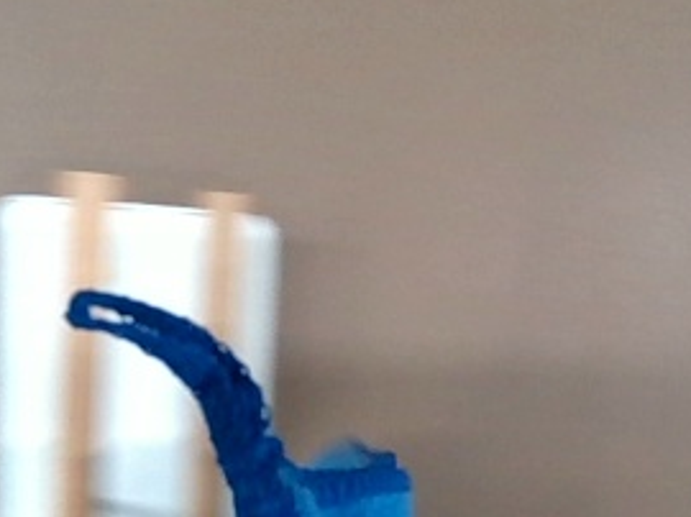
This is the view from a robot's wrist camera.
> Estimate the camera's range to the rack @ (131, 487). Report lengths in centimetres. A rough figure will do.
About 39 cm from the camera.
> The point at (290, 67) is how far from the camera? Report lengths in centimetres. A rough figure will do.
It's 44 cm away.
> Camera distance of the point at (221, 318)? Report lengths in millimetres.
The camera is 317 mm from the point at (221, 318).
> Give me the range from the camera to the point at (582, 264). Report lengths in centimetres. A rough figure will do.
46 cm.
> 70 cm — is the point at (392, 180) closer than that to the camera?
Yes
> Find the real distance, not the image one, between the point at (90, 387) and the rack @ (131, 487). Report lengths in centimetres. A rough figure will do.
Around 10 cm.
